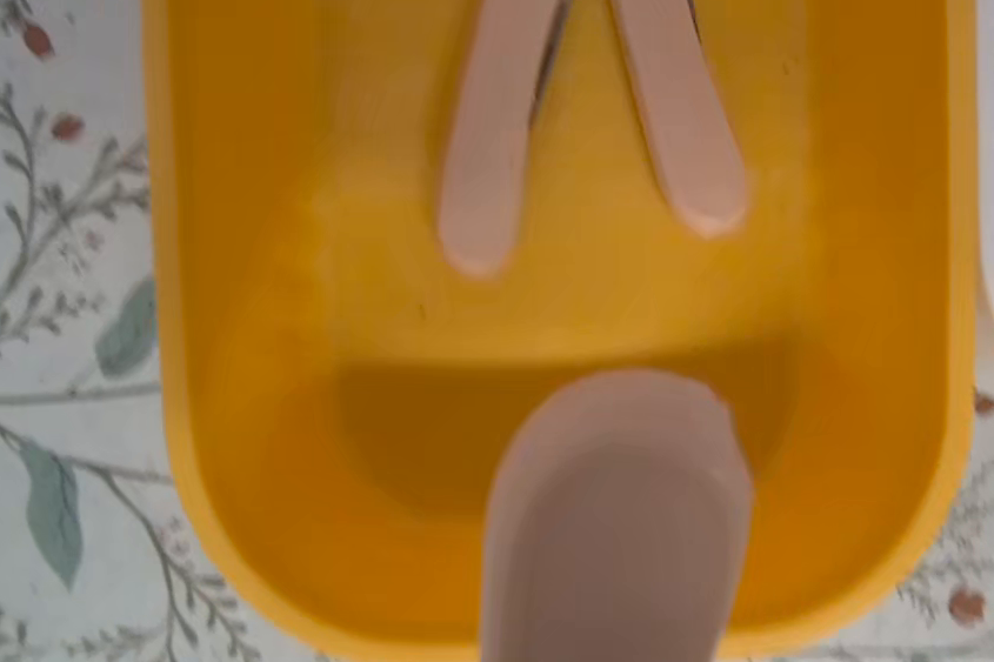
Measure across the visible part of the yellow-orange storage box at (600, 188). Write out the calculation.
True span ≈ 16.1 cm
Opposite edges: (153, 196), (973, 183)
Apparent span = √((973 - 153)² + (196 - 183)²) = 820 px
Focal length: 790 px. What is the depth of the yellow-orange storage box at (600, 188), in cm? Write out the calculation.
Depth = focal length × true span / apparent span = 790 × 16.1 / 820 = 15.5 cm
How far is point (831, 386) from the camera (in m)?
0.21
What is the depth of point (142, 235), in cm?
21.8
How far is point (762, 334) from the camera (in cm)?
21.9
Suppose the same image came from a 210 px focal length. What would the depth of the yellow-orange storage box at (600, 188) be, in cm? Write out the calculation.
Depth = focal length × true span / apparent span = 210 × 16.1 / 820 = 4.1 cm
